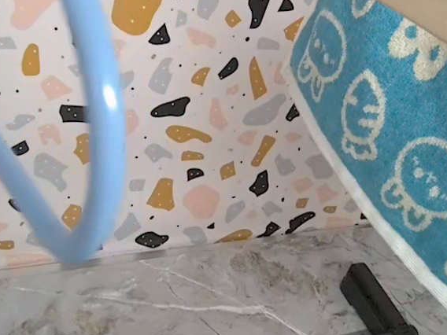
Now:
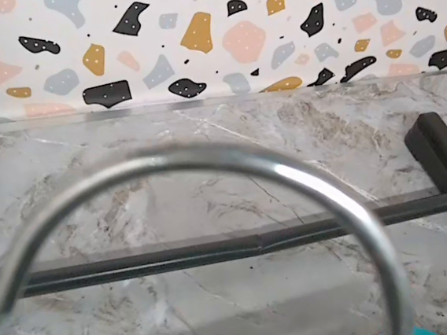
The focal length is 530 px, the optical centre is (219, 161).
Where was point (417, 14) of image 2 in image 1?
hidden
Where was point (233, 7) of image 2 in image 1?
[192, 174]
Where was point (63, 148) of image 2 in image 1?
[40, 295]
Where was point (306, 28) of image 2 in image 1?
[254, 190]
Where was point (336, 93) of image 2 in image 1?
[281, 244]
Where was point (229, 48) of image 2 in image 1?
[188, 206]
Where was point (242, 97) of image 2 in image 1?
[200, 247]
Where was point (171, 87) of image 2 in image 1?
[138, 239]
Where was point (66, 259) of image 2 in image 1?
out of view
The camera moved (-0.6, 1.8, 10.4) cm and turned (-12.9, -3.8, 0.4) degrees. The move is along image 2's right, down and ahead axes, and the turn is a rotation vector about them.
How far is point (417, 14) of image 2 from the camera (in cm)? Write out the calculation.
Match in image 1: hidden, so can't triangulate
Depth ≈ 68.5 cm
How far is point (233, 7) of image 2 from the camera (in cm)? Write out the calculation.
Match in image 1: (192, 174)
Lens distortion: small, but non-square pixels can throw off triangulation
Depth ≈ 58.0 cm
